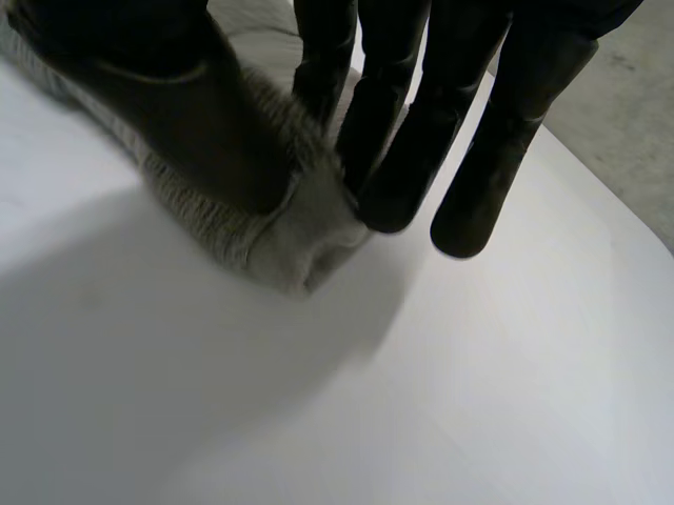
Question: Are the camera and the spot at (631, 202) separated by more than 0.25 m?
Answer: yep

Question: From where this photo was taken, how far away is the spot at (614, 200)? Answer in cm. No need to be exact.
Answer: 52 cm

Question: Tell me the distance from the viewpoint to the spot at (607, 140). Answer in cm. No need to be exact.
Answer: 54 cm

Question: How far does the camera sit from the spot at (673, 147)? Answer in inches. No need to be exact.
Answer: 20 in

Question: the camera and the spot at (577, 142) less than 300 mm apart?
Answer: nope

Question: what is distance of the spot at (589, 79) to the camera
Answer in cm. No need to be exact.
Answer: 52 cm

